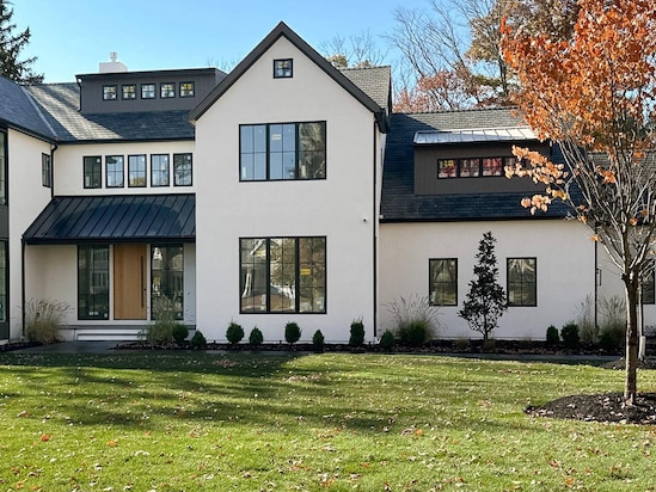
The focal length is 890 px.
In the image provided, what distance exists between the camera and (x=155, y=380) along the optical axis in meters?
14.8

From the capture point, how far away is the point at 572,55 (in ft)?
38.3

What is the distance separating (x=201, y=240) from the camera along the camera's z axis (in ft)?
73.6

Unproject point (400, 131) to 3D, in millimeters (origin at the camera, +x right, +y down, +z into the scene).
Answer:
(2122, -3361, 26504)

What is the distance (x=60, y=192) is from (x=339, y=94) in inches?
377

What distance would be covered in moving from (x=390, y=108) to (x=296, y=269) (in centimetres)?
659

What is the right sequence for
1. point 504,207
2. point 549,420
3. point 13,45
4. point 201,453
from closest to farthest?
point 201,453 < point 549,420 < point 504,207 < point 13,45

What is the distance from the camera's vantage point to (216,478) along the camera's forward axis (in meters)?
7.84

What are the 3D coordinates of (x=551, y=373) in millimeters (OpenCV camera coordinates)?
(3953, 2270, 16123)

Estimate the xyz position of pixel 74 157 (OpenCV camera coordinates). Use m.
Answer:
(-7.62, -2.69, 26.19)

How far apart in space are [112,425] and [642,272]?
912 cm

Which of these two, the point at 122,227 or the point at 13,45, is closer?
the point at 122,227

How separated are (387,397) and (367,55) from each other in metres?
33.0

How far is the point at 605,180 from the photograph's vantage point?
12097mm

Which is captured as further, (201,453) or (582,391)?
(582,391)

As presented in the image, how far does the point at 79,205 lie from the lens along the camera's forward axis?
25535 millimetres

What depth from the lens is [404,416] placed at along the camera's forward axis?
11.2m

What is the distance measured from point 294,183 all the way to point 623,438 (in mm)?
13358

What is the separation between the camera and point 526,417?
11.2m

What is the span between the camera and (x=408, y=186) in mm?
24235

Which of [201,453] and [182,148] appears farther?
[182,148]

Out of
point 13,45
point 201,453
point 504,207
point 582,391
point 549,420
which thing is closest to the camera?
point 201,453

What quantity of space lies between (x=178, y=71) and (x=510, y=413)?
1941cm
